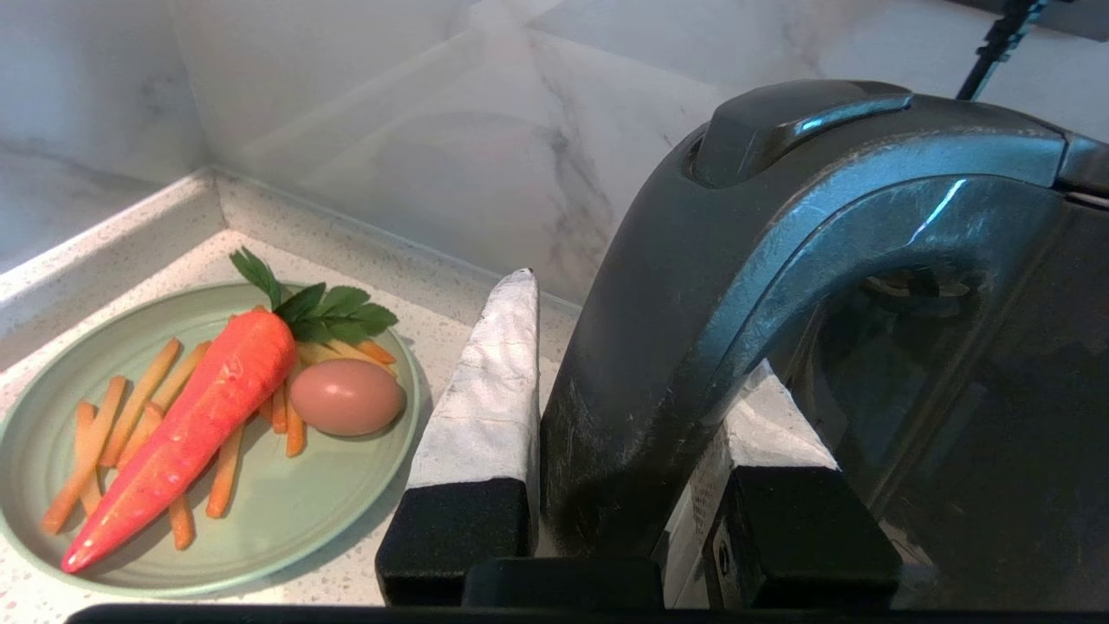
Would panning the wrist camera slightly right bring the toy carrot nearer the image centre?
no
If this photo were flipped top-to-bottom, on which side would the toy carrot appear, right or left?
left
